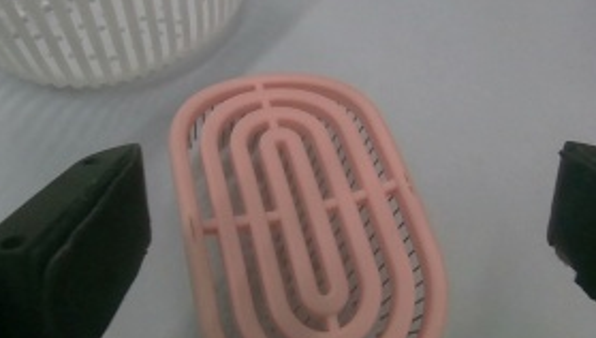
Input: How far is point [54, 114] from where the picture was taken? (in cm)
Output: ~18.1 centimeters
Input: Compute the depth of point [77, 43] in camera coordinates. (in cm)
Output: ~15.8 centimeters
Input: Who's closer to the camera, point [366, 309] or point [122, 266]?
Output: point [122, 266]
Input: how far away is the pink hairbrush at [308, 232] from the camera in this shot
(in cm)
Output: ~14.3 centimeters
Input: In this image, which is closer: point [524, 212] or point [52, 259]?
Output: point [52, 259]
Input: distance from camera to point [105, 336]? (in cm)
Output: ~14.9 centimeters
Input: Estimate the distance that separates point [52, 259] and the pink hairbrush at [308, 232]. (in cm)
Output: ~8.9 centimeters
